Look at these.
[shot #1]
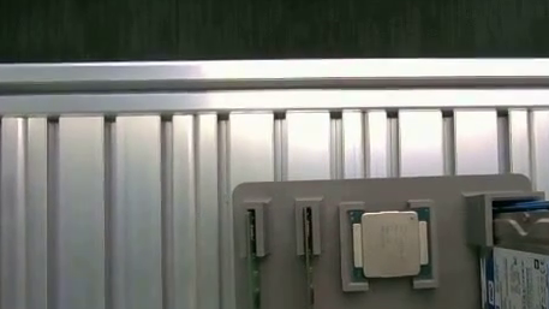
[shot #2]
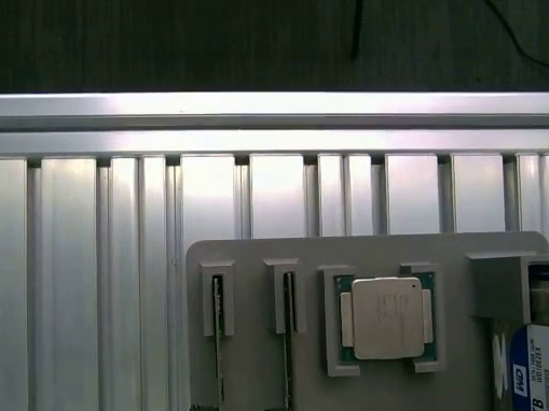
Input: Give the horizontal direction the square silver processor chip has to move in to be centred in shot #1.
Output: left
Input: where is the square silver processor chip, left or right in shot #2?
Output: right
